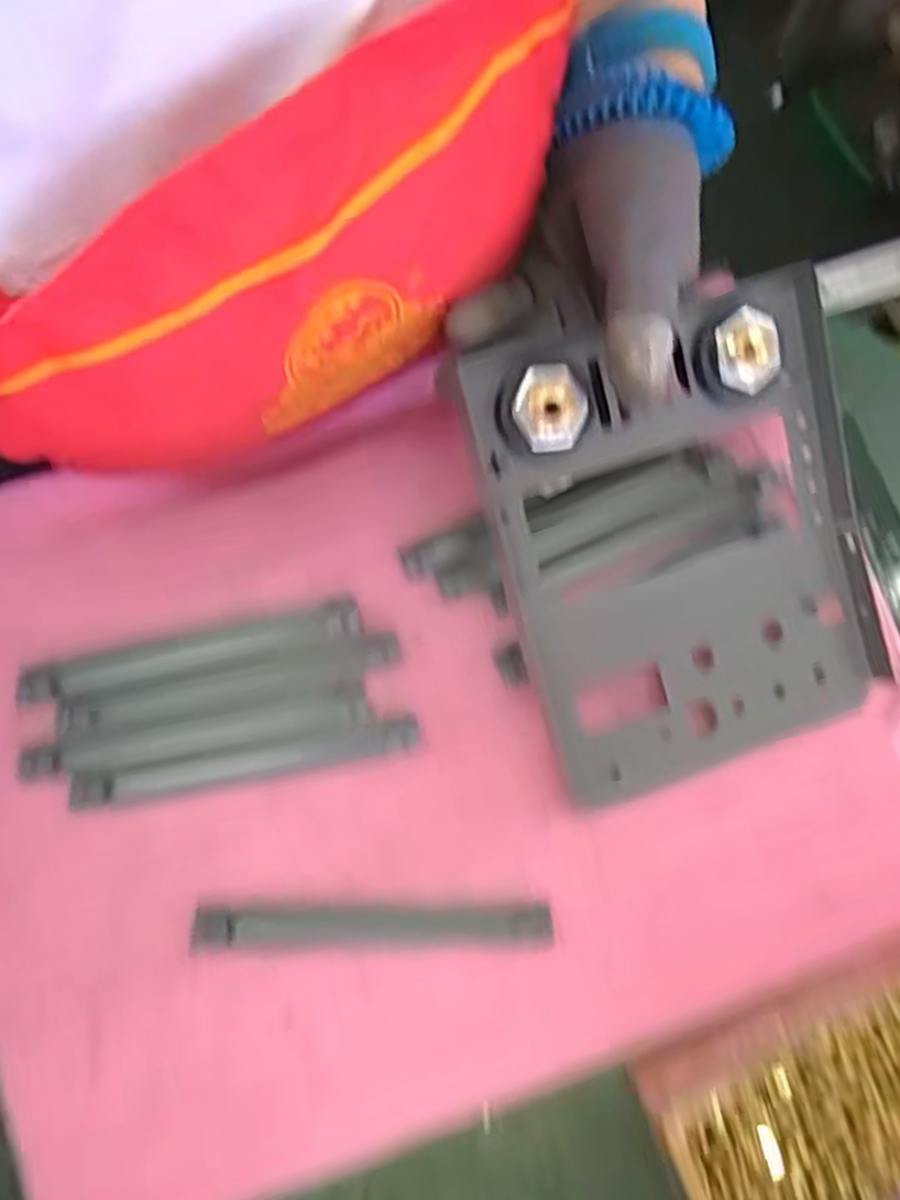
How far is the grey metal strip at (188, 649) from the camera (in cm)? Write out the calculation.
Opposite edges: (17, 692), (360, 616)
Real size ≈ 15.3 cm
Apparent size = sqrt((360 - 17)^2 + (692 - 616)^2) = 351 px
Focal length ≈ 860 px
Depth = focal length * real size / apparent size = 860 * 15.3 / 351 = 37.5 cm
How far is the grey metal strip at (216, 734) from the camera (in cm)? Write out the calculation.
Opposite edges: (19, 769), (368, 705)
Real size ≈ 15.2 cm
Apparent size = sqrt((368 - 19)^2 + (769 - 705)^2) = 355 px
Depth = focal length * real size / apparent size = 860 * 15.2 / 355 = 36.8 cm
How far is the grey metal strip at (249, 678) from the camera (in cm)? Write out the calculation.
Opposite edges: (56, 724), (399, 650)
Real size ≈ 15.2 cm
Apparent size = sqrt((399 - 56)^2 + (724 - 650)^2) = 351 px
Depth = focal length * real size / apparent size = 860 * 15.2 / 351 = 37.2 cm
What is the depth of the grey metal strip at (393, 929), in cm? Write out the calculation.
Opposite edges: (190, 929), (554, 922)
Real size ≈ 15.1 cm
Apparent size = sqrt((554 - 190)^2 + (929 - 922)^2) = 364 px
Depth = focal length * real size / apparent size = 860 * 15.1 / 364 = 35.7 cm
